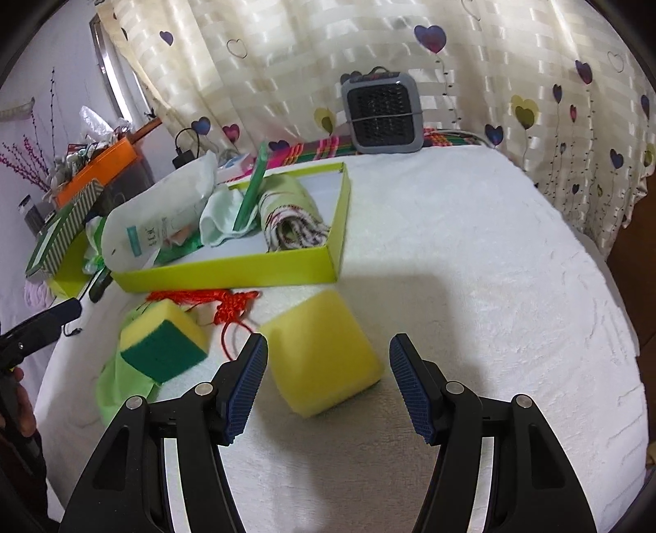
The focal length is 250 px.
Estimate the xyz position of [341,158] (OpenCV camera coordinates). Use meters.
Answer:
(0.024, -0.188, 0.377)

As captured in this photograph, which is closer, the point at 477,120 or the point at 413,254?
the point at 413,254

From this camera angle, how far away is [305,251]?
159mm

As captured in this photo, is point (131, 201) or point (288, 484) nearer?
point (288, 484)

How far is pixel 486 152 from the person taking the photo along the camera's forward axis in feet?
0.924

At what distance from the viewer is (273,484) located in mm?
99

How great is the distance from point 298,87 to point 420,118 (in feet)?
0.873

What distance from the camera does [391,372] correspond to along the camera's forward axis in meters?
0.131

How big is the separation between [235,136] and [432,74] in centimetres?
45.7

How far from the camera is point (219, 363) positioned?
16.3 centimetres

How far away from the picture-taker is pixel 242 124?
0.480 m

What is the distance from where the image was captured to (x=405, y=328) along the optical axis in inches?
5.84

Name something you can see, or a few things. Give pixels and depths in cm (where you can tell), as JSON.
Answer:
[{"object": "striped box", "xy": [62, 234]}, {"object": "rolled cloth", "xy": [293, 217], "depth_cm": 16.8}, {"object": "plain yellow sponge", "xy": [324, 353], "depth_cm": 12.1}, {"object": "white tabletop", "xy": [472, 287], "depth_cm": 15.4}, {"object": "orange box", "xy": [99, 170]}]

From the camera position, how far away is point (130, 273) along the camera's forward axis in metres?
0.210

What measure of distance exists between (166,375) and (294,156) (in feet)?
1.453

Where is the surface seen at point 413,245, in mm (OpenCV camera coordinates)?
(71, -24, 195)

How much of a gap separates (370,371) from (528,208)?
0.234 meters

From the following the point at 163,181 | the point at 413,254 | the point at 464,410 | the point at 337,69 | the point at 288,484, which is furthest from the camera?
the point at 337,69
